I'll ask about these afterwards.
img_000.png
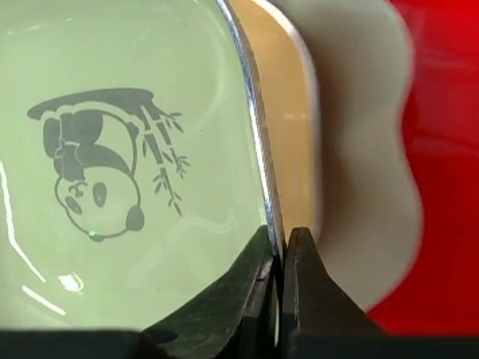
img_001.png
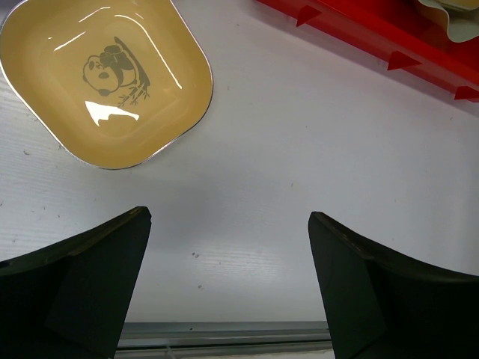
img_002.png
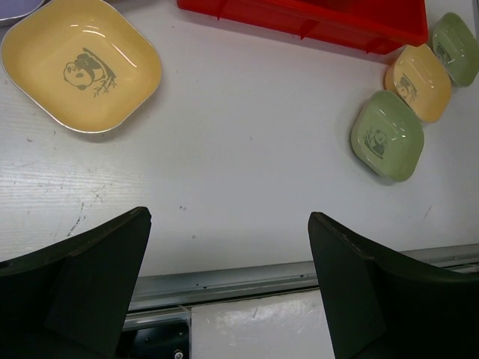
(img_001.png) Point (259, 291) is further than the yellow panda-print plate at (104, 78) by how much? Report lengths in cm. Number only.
10.8

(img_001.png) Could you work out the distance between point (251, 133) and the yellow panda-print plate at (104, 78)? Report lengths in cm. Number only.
15.5

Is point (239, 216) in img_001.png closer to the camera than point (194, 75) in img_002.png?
Yes.

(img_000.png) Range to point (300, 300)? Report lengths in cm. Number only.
9.0

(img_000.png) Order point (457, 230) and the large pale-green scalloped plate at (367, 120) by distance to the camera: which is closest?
large pale-green scalloped plate at (367, 120)

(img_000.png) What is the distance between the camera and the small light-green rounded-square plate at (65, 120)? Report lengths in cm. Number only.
19.3

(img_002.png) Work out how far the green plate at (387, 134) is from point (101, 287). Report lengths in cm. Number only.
56.2

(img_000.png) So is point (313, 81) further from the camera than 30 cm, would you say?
No.

